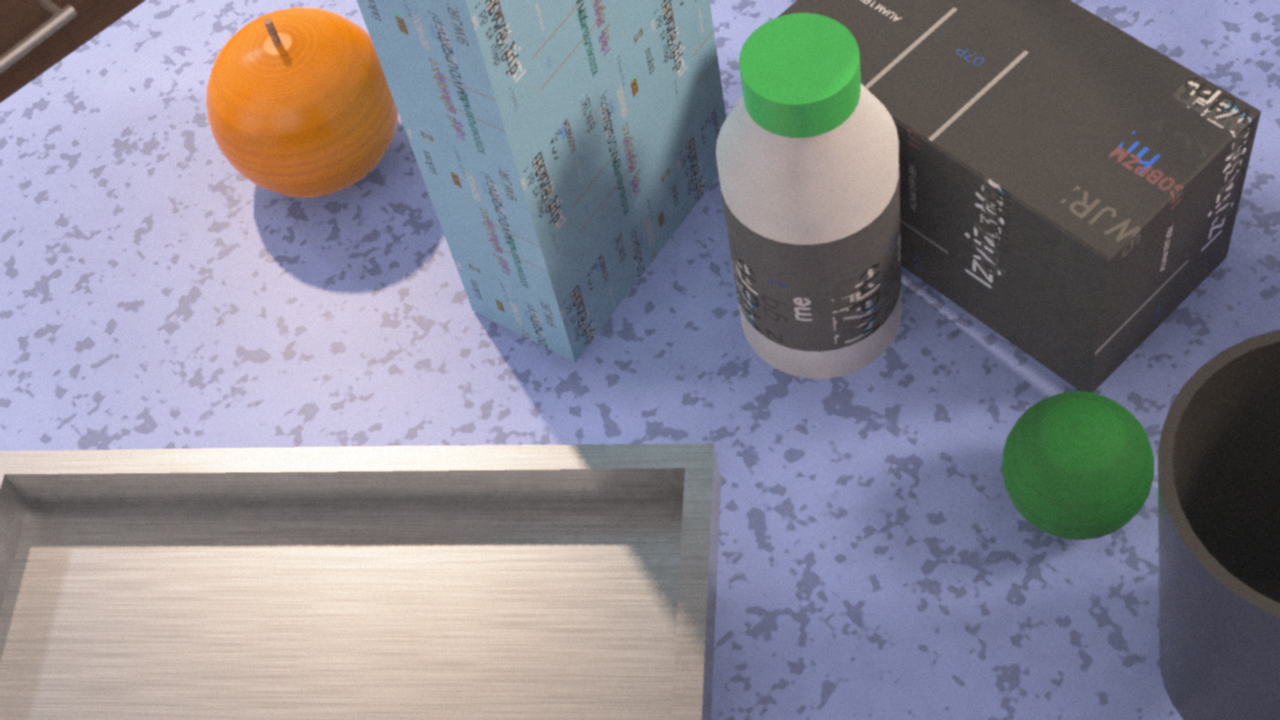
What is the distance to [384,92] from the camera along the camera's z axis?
1.887ft

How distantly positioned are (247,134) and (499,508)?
5.60 inches

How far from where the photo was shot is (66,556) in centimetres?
53.7

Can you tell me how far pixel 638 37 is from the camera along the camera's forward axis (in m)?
0.500

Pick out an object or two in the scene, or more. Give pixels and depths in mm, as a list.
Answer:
- ball (1078,465): 472 mm

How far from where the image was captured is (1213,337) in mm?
530

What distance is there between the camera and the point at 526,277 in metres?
0.524

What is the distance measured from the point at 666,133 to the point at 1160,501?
0.662 feet

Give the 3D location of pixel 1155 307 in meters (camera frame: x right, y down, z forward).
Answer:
(0.146, -0.015, 0.520)

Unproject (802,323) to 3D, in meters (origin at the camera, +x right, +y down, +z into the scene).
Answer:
(0.046, -0.010, 0.515)

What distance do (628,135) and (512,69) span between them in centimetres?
7.4

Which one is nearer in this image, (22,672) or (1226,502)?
(1226,502)

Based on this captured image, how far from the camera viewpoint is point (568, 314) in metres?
0.535

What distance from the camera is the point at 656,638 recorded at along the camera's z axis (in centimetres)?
49.9

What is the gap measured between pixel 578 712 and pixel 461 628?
1.67 inches

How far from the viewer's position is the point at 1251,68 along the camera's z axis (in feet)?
1.902

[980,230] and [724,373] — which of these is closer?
[980,230]

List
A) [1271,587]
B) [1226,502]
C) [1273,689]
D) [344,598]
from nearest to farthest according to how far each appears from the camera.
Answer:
[1273,689] → [1226,502] → [1271,587] → [344,598]
